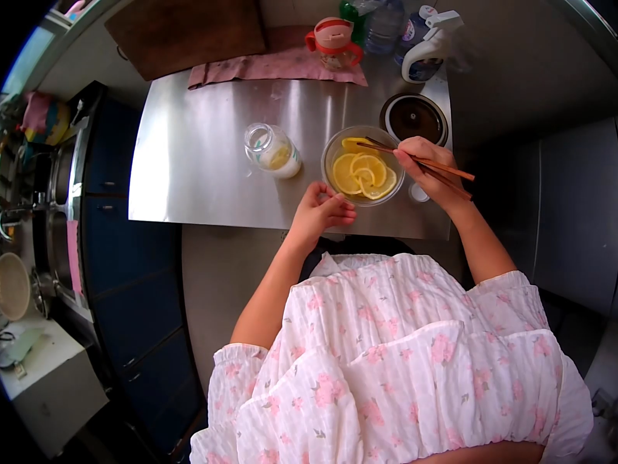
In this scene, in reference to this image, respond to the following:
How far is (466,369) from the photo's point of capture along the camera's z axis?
0.124 metres

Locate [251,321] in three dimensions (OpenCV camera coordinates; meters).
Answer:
(-0.090, 0.135, 0.340)

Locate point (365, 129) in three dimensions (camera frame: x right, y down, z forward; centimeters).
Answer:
(9.7, -18.4, 38.8)

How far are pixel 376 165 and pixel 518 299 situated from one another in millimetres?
319

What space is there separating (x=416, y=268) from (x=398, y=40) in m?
0.463

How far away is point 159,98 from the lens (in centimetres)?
140.8

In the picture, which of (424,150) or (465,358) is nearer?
(465,358)

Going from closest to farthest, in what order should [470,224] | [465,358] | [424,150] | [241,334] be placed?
[465,358] → [424,150] → [470,224] → [241,334]

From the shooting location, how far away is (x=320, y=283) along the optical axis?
26.4 cm

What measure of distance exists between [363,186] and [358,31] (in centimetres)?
37.4

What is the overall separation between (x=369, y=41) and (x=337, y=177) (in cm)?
32.8

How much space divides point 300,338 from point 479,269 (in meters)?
0.290

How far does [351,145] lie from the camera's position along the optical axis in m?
0.408

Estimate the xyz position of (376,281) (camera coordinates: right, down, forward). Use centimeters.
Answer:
(8.1, 6.0, 27.7)

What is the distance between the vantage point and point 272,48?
0.428m

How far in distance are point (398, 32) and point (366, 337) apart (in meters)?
0.538

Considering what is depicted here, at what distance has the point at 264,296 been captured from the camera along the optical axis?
34.6 cm

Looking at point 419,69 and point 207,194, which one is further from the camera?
point 207,194

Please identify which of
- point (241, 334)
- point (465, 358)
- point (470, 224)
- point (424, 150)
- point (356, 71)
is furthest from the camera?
point (356, 71)

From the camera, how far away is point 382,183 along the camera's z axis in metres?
0.396

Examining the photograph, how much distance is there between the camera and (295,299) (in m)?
0.251

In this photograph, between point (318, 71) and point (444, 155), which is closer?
point (444, 155)

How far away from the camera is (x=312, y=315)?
0.227 metres
